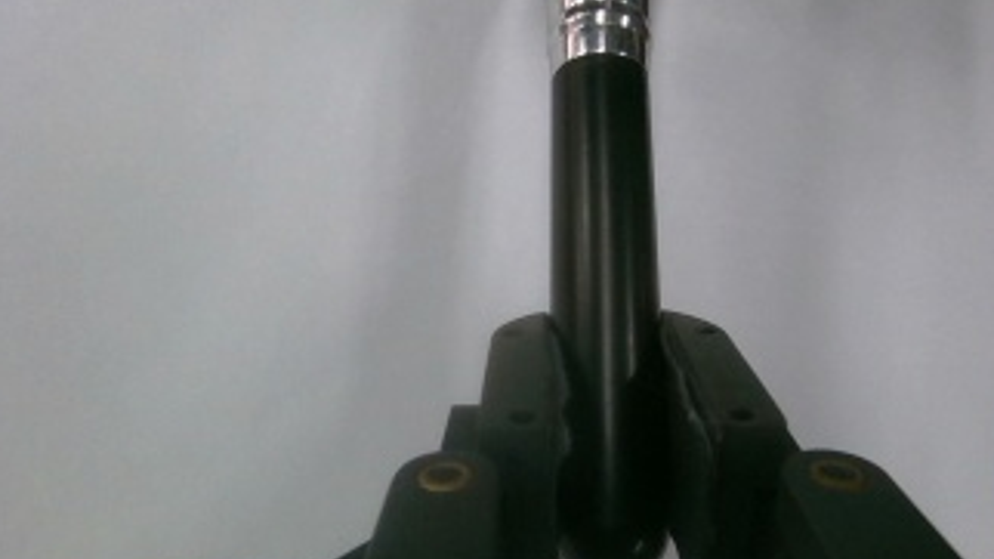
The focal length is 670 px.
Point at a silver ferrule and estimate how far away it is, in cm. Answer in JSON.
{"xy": [588, 20], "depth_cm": 9.4}
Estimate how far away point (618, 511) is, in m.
0.084
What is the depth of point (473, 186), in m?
0.158
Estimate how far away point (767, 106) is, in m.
0.180
